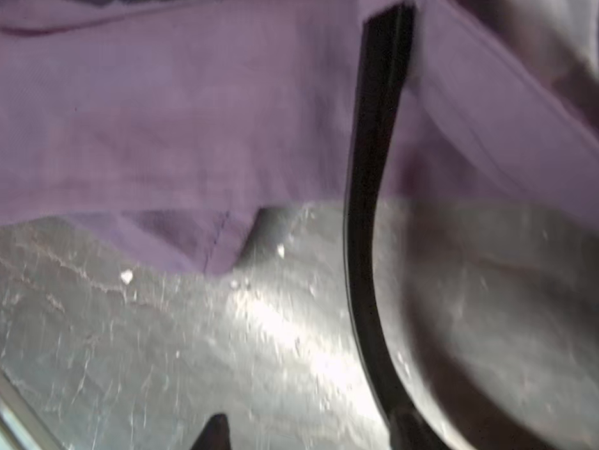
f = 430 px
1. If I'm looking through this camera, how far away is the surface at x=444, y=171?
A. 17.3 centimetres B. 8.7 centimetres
A. 17.3 centimetres
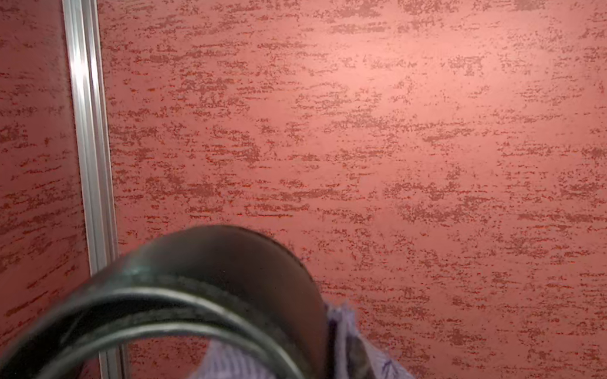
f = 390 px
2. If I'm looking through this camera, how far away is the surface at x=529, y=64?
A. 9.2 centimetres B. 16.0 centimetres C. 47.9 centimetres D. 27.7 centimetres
C. 47.9 centimetres
